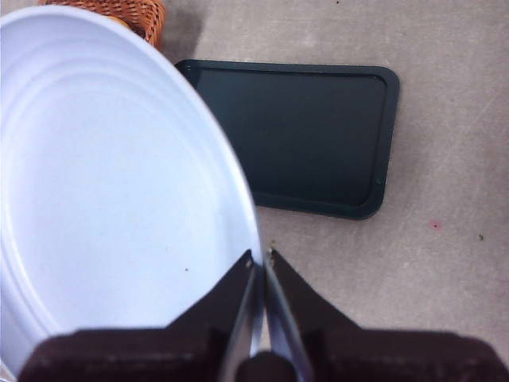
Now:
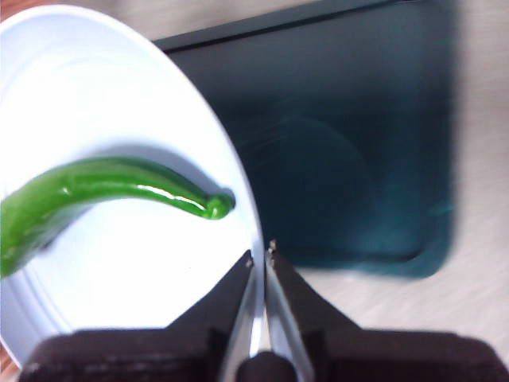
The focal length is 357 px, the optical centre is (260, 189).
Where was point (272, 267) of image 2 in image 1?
on the gripper
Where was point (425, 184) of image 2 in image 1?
[374, 165]
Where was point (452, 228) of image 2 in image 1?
[384, 190]
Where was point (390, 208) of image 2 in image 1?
[353, 176]
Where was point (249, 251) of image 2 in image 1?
on the gripper
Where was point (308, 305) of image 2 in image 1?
on the gripper
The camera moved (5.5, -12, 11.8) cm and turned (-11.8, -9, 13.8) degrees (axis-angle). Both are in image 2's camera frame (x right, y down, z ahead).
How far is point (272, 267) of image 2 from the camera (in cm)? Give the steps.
Match in image 1: it moves with the camera, so can't triangulate
Depth ≈ 11.3 cm
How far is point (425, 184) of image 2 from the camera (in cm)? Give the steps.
Match in image 1: (374, 165)
Lens distortion: small
With the camera's turn undone = (374, 165) rotated by (11.8, 9, -13.8) degrees = (427, 48)
Shift in y = 48 - 184 = -136 px
Pixels from centre = 48 - 189 = -141 px
Depth = (focal length × move down - pixels from centre × move ahead) / shift = (357 × (-12) - (-141) × 11.8) / (-136) = (-4284 - (-1663.8)) / (-136) = -2620.2 / (-136) = 19.3 cm
